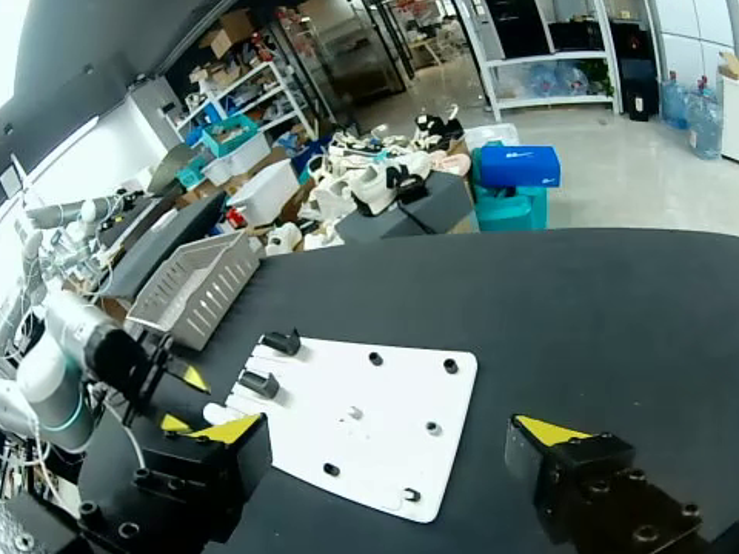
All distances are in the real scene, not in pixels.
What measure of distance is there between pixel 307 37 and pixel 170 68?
2.700m

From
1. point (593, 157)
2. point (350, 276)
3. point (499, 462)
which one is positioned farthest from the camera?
point (593, 157)

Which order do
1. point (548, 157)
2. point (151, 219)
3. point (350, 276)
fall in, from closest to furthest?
point (350, 276)
point (548, 157)
point (151, 219)

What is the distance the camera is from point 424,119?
126.4cm

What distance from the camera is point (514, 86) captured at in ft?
7.952

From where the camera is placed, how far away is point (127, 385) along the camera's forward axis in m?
0.299

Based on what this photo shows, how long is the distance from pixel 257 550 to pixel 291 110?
12.686 ft

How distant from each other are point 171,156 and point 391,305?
4501mm

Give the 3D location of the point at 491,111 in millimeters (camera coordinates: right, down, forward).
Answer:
(1188, -1684, 2787)

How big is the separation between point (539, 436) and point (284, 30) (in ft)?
12.372

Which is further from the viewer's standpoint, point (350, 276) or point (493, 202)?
point (493, 202)

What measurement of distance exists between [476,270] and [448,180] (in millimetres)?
511

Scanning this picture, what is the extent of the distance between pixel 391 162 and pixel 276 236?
19.51 inches

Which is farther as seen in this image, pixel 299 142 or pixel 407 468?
pixel 299 142

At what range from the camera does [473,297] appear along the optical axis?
1.116 ft

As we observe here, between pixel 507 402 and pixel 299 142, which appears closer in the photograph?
pixel 507 402

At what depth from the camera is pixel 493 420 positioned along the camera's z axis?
236 mm

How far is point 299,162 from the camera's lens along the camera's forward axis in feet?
10.579

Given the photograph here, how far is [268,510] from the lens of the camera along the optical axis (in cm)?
25.4

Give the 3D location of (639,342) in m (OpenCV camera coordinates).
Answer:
(0.243, 0.055, 0.213)

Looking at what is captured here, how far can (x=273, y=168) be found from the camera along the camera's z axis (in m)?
1.930

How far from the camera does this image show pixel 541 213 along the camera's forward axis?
3.883 ft

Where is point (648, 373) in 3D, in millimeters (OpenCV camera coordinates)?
(237, 78, 191)
